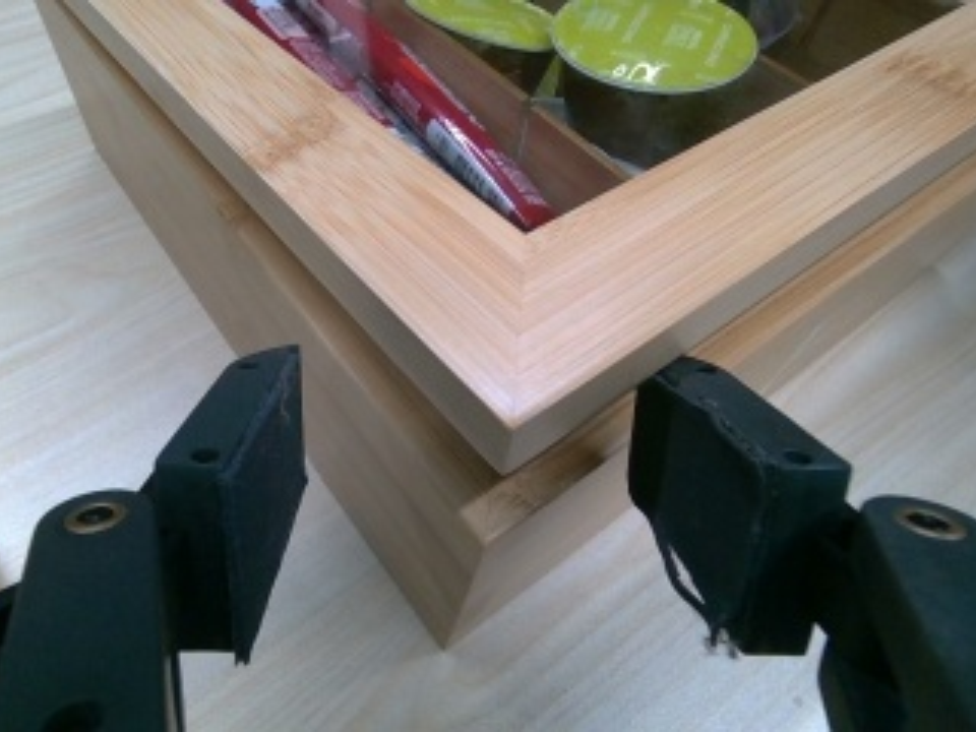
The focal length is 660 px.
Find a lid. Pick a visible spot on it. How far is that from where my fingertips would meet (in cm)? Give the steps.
Where the fingertips would meet: at (471, 410), depth ~ 11.4 cm
Lid: at (663, 47), depth ~ 16.9 cm
Forward = object depth - fingertip depth = 16.9 - 11.4 = 5.5 cm
Right of the fingertips ~ 5.4 cm
Down from the fingertips ~ -8.9 cm
Total distance = sqrt(forward**2 + right**2 + down**2) = sqrt(5.5**2 + 5.4**2 + (-8.9)**2) = 11.8 cm
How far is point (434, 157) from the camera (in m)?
0.17
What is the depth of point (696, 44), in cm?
16.9
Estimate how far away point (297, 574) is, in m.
0.17
